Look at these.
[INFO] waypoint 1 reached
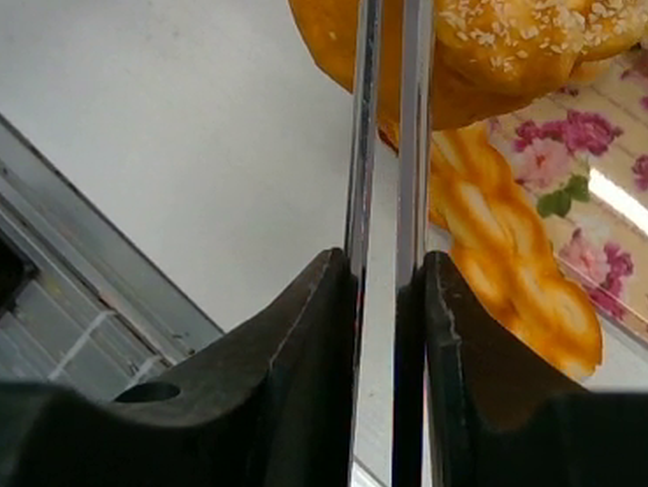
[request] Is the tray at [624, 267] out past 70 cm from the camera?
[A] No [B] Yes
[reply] [A]
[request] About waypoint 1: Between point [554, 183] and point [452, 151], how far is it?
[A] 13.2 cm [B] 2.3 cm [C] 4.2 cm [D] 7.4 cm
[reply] [D]
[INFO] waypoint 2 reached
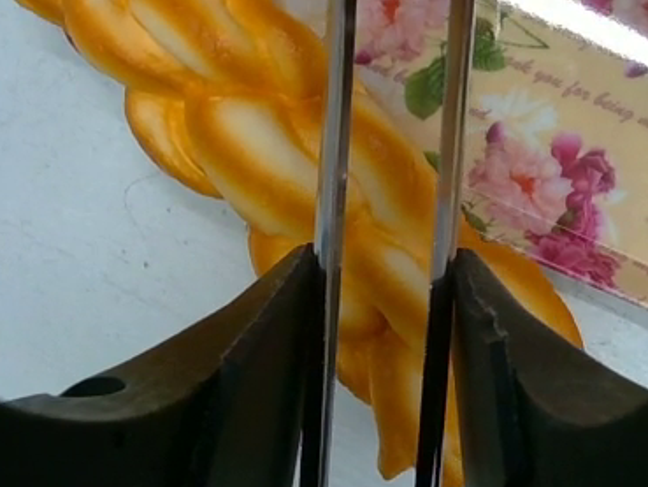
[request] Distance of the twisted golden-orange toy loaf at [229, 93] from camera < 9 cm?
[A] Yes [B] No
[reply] [B]
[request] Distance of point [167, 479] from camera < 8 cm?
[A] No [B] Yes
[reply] [B]
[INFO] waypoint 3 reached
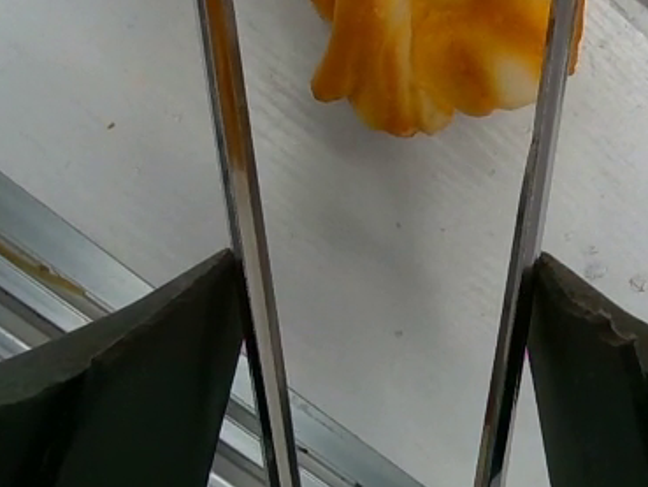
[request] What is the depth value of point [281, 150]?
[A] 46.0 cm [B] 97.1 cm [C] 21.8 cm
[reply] [C]
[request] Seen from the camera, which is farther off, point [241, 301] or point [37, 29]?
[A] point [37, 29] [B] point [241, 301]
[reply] [A]
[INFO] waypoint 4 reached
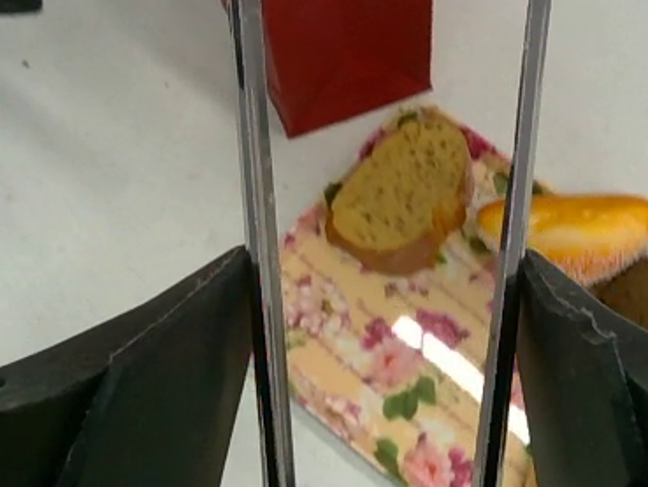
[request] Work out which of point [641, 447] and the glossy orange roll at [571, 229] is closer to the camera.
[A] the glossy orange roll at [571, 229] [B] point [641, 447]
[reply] [B]
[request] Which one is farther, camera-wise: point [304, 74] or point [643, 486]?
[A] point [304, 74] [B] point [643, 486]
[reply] [A]
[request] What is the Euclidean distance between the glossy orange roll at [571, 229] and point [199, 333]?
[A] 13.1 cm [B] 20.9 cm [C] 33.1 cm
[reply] [C]
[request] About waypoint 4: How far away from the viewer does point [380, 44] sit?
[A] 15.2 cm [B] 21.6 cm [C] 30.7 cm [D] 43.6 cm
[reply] [D]
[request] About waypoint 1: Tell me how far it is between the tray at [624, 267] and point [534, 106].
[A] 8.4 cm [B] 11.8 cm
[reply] [B]
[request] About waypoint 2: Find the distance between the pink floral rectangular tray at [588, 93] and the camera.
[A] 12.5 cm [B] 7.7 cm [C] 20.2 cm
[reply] [C]
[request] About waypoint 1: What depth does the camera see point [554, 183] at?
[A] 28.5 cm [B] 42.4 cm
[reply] [B]
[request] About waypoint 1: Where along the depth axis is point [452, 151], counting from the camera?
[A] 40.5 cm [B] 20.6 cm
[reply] [A]
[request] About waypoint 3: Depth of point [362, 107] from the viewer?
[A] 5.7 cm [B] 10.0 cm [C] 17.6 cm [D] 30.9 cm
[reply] [C]
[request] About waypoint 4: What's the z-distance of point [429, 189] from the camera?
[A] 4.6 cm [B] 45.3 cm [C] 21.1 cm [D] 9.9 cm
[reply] [B]
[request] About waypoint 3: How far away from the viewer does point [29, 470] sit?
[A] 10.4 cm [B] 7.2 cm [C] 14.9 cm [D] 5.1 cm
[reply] [B]
